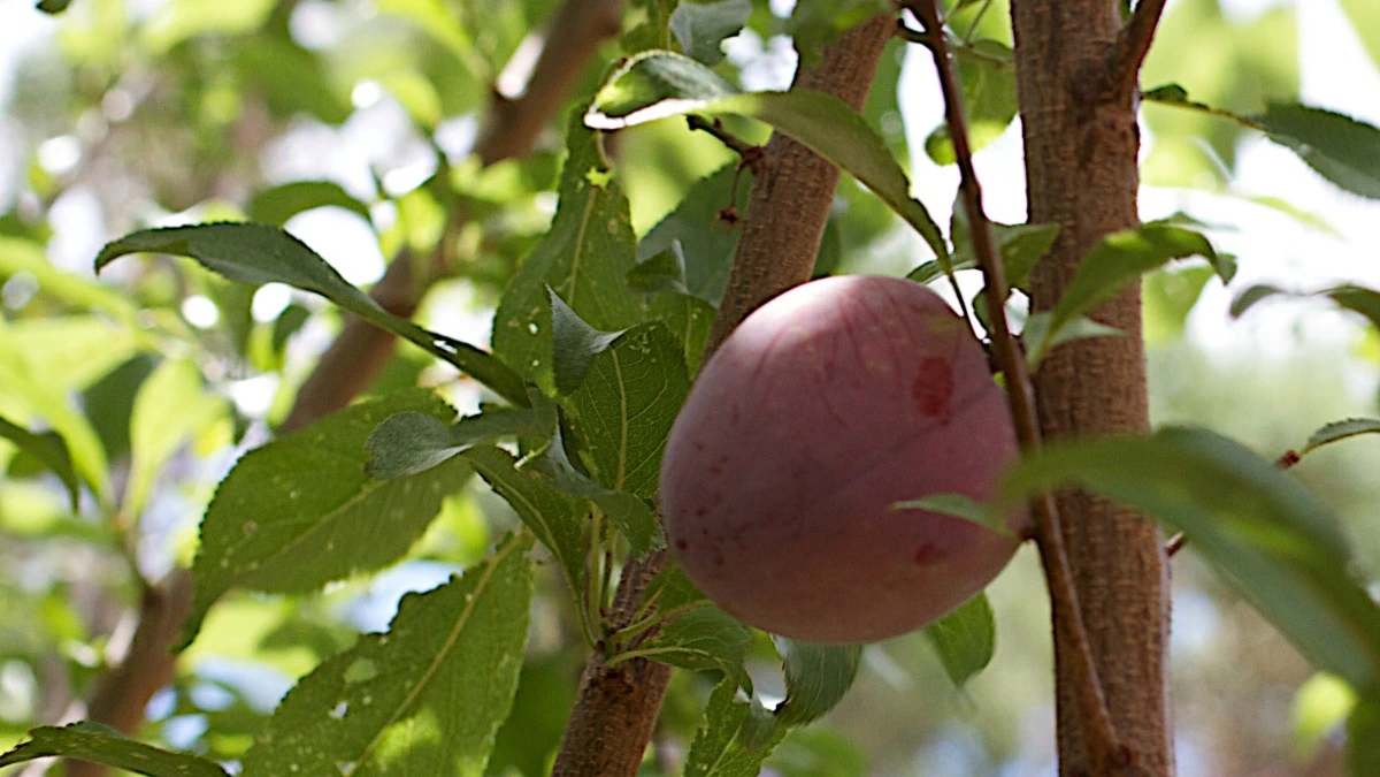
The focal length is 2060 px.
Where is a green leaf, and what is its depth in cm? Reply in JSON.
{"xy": [311, 276], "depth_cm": 29.9}
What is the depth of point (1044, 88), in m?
0.267
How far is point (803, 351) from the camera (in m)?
0.241
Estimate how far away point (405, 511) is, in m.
0.380
